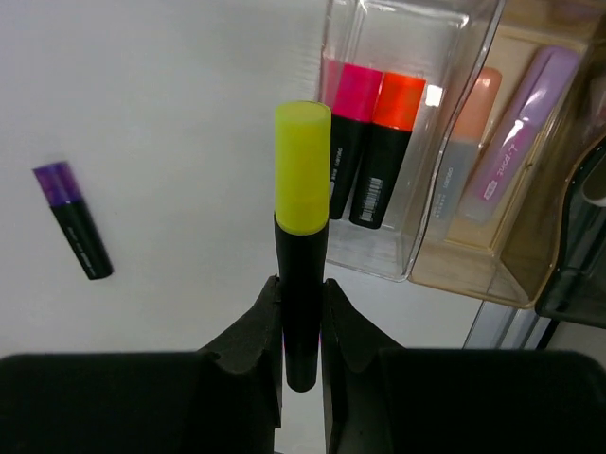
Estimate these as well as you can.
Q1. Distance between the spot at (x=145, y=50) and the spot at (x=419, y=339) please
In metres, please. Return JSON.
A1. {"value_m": 0.313}

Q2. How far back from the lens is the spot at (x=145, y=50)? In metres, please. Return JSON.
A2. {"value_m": 0.263}

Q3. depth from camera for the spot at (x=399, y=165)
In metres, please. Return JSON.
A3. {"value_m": 0.251}

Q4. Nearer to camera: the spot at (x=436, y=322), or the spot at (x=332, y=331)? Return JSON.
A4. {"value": "spot at (x=332, y=331)"}

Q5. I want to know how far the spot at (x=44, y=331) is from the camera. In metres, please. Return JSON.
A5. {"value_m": 0.379}

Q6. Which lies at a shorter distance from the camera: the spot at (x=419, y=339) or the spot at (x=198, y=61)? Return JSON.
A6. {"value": "spot at (x=198, y=61)"}

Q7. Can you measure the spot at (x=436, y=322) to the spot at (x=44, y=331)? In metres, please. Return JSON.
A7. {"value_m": 0.385}

